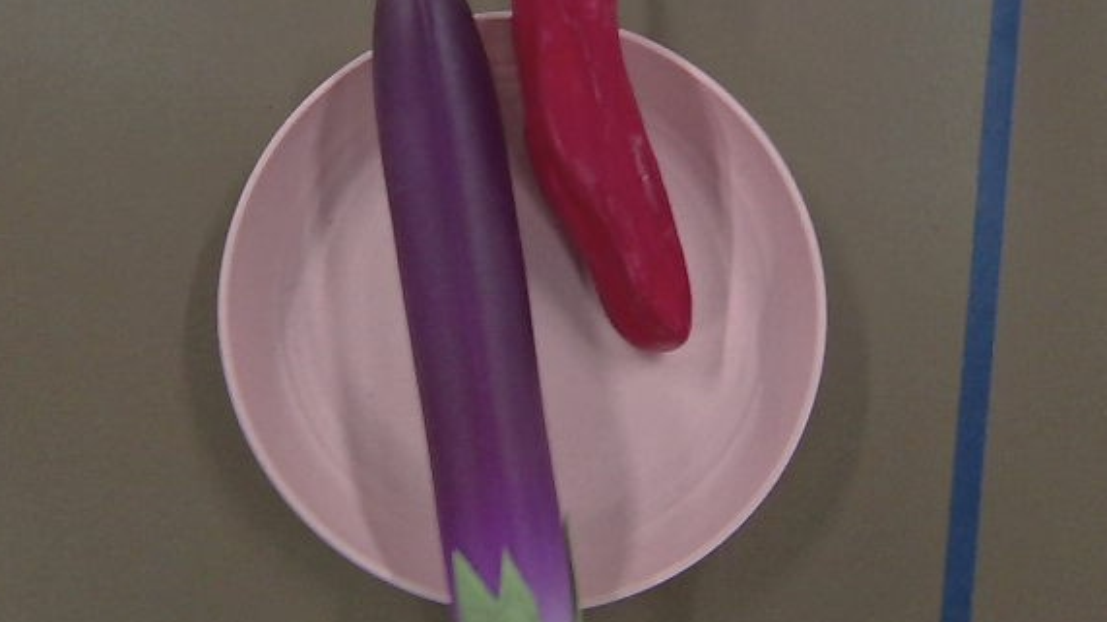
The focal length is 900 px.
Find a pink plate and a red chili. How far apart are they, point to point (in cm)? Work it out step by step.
Pink plate: at (691, 473), depth ≈ 31.2 cm
Red chili: at (601, 183), depth ≈ 29.7 cm
Offset across the image ≈ 10.6 cm
Depth offset = 31.2 - 29.7 = 1.5 cm
Distance = sqrt(offset across the image^2 + depth offset^2) = sqrt(10.6^2 + 1.5^2) = 10.7 cm
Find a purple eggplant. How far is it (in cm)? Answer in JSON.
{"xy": [468, 318], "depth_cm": 27.5}
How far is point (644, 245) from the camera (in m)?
0.300
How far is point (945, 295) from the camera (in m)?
0.330
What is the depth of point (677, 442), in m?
0.316
